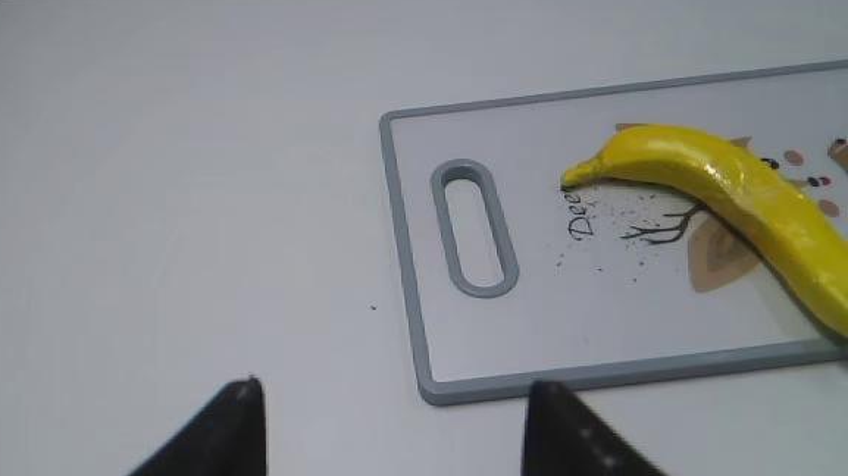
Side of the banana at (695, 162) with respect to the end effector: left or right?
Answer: right
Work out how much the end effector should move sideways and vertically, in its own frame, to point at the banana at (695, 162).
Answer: right by 7.1 in, down by 1.2 in
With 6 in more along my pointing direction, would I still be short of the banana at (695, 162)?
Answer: yes
